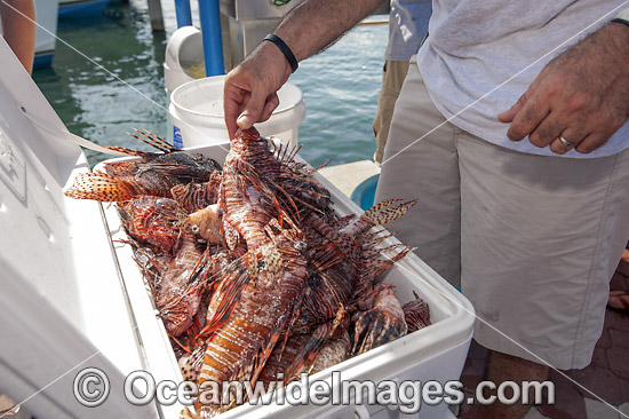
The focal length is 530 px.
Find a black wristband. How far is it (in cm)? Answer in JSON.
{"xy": [284, 49], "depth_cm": 84.3}
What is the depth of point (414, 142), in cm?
86.7
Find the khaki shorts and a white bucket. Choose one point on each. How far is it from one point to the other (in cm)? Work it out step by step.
Khaki shorts: at (388, 102), depth ≈ 148.6 cm
White bucket: at (211, 116), depth ≈ 104.3 cm
Offset across the image ≈ 43.0 cm
Depth offset = 148.6 - 104.3 = 44.3 cm
Straight-line distance = sqrt(offset across the image^2 + depth offset^2) = sqrt(43.0^2 + 44.3^2) = 61.7 cm
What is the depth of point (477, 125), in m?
0.748
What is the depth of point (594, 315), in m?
0.755
